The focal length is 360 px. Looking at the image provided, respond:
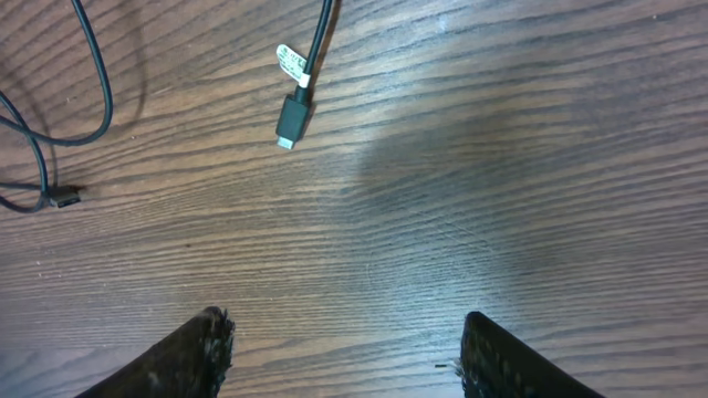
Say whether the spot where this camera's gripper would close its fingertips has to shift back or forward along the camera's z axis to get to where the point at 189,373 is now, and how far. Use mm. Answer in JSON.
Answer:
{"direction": "back", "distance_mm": 25}

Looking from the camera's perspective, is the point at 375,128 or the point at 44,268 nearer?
the point at 375,128

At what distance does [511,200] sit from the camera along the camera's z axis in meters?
0.166

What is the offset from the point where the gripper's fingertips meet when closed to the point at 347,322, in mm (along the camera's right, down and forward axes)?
(-2, 39, 118)

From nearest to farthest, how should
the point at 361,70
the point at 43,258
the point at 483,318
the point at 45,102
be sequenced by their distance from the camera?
the point at 483,318
the point at 361,70
the point at 45,102
the point at 43,258

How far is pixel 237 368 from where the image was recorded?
25.0cm

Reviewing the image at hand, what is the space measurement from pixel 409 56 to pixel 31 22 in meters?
0.213

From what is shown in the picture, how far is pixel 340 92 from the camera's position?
170mm

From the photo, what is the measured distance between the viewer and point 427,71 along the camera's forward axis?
0.157 metres

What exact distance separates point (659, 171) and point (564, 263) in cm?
5.4

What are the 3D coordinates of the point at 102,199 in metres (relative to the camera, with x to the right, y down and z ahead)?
(-0.161, 0.001, 0.231)

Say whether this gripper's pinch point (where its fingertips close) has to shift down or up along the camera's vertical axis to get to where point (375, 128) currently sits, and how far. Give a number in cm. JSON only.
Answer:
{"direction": "up", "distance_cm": 6.8}

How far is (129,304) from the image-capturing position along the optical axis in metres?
0.257

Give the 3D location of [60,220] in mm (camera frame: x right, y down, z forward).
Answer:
(-202, 16, 247)

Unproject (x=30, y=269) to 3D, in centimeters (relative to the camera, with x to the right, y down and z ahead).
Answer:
(-24.6, 5.5, 27.3)

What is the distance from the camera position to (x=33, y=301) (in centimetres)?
28.5

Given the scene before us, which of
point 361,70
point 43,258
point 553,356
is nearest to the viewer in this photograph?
point 361,70

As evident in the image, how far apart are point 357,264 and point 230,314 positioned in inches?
3.89

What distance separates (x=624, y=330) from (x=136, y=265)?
0.943 feet

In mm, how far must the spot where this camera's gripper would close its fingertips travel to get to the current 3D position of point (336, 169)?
101

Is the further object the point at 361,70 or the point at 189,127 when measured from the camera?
the point at 189,127

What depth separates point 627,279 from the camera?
6.45 inches

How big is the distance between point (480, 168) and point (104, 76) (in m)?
0.198

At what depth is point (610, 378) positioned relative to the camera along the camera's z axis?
18.2cm

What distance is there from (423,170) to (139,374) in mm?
138

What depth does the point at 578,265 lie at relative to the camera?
167 mm

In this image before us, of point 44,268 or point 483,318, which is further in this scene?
point 44,268
